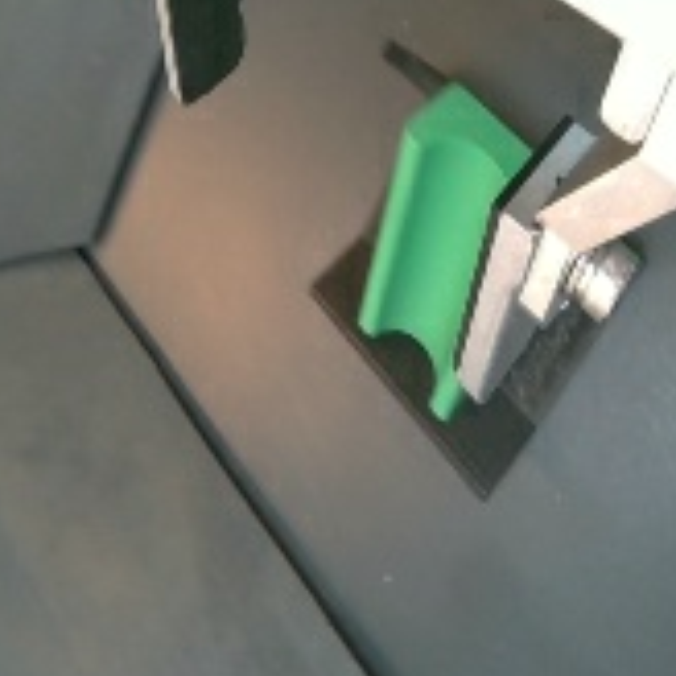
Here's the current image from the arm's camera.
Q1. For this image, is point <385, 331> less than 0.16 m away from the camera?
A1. no

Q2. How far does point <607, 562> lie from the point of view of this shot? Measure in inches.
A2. 12.6 in

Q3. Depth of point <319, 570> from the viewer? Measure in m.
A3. 0.398 m

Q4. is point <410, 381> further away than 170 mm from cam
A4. yes

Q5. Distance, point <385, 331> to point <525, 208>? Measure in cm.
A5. 21.8 cm

